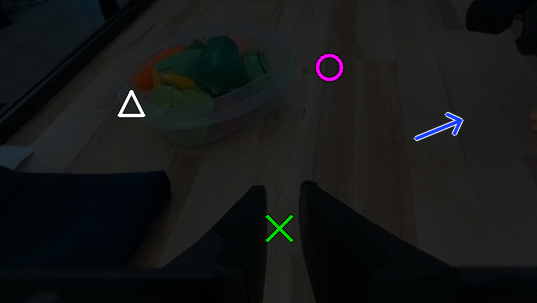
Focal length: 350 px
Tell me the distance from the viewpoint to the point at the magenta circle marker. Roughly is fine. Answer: 41 centimeters.
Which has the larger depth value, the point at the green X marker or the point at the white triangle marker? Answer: The point at the white triangle marker.
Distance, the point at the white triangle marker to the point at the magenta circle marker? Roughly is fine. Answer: 23 centimeters.
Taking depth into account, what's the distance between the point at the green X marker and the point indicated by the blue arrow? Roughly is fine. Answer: 20 centimeters.
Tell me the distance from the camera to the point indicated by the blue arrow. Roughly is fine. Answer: 33 centimeters.
